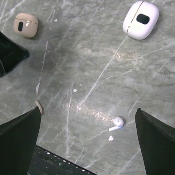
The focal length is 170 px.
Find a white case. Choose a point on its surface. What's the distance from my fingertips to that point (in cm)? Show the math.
Where the fingertips would meet: at (87, 113), depth: about 14.9 cm
White case: at (141, 20), depth: about 24.4 cm
Ahead = object depth - fingertip depth = 24.4 - 14.9 = 9.5 cm
Right of the fingertips: about 7.5 cm
Down from the fingertips: about -12.2 cm
Distance = sqrt(ahead^2 + right^2 + down^2) = sqrt(9.5^2 + 7.5^2 + (-12.2)^2) = 17.2 cm
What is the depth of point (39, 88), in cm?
34.5
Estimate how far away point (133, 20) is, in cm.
24.8
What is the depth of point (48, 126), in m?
0.339
